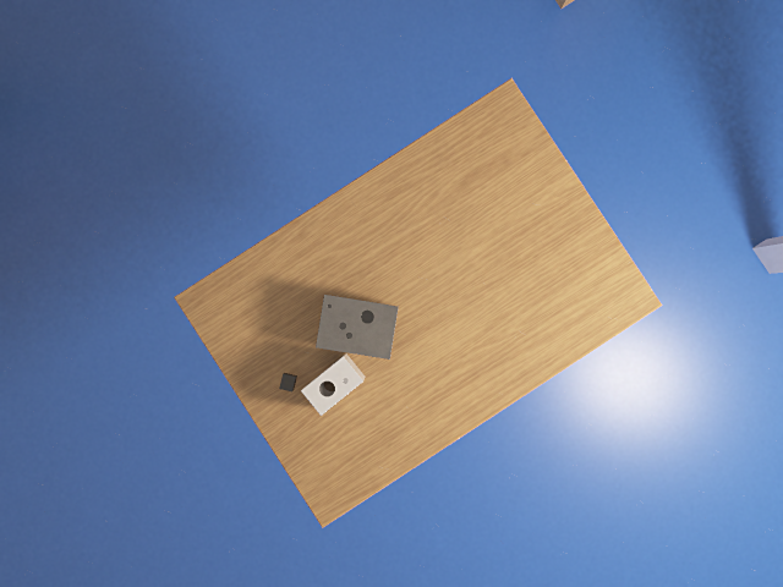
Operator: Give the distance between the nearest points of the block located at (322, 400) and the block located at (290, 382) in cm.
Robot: ~2.1 centimetres
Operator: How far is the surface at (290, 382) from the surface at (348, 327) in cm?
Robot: ~15.2 centimetres
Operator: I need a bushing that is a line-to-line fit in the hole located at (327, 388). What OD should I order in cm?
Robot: ~2.8 centimetres
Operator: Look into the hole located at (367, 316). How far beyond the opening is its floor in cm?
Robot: ~1.1 centimetres
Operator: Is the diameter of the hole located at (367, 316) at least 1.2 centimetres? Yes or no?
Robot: yes
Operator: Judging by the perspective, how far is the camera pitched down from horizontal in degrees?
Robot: ~89 degrees
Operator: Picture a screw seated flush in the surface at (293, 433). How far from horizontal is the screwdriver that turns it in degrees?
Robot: ~90 degrees
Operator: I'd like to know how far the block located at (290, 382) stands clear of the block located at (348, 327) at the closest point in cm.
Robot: ~6.9 centimetres
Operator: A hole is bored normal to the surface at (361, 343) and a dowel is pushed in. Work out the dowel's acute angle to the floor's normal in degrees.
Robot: ~0 degrees
